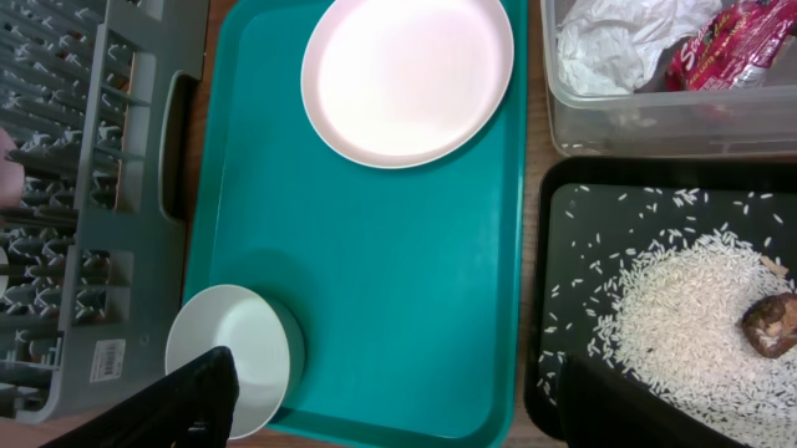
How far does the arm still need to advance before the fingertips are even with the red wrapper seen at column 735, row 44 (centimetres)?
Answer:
22.9 cm or so.
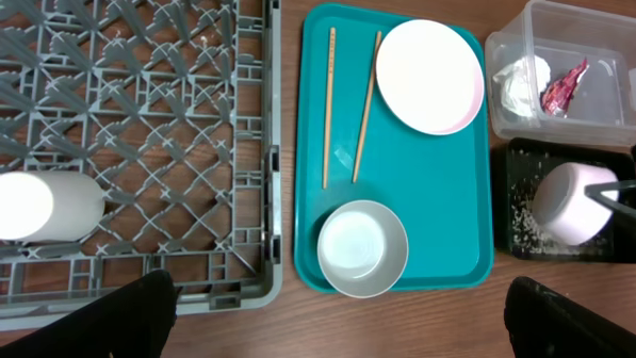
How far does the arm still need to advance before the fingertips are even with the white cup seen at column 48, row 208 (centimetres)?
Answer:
17.9 cm or so.
